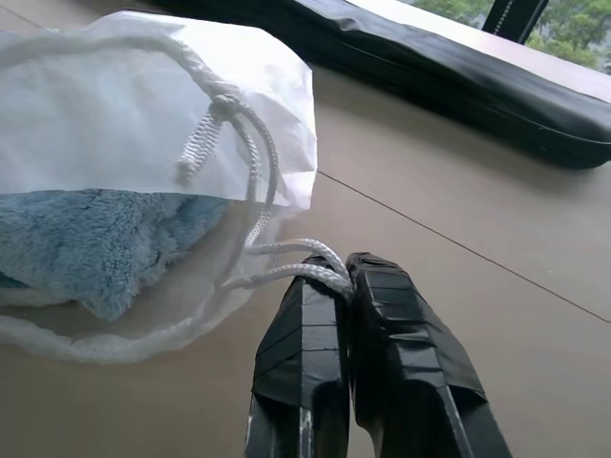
Q1. What depth does the camera see pixel [211, 122] at? In centimetres, please. Answer in JSON.
A1. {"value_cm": 12.1}

Q2. Find the difference in distance from the camera, pixel [122, 224] versus pixel [300, 293]. In centimetres, please. Answer in JSON.
A2. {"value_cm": 5.5}

Q3. Can you tell how far pixel [585, 368] is from the camera? In centimetres, please. Answer in JSON.
A3. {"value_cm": 17.6}

Q4. Estimate the true distance between pixel [300, 293] and pixel [585, 368]. In centimetres, please. Answer in JSON.
A4. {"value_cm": 17.8}

